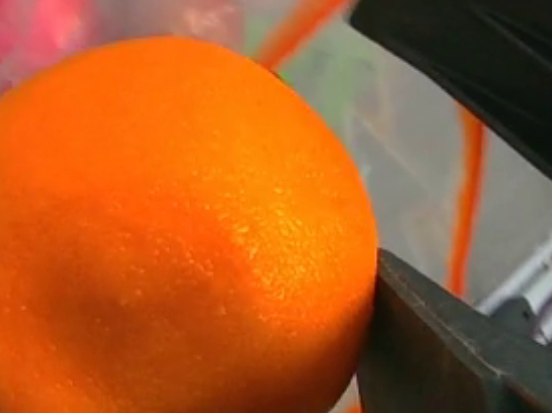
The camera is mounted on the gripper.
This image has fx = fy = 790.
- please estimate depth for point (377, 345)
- Estimated at 126 millimetres.
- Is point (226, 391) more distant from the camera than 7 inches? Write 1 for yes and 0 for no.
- 0
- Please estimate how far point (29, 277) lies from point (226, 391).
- Looks like 32 millimetres.
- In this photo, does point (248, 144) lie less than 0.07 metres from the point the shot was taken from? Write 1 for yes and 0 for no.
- 0
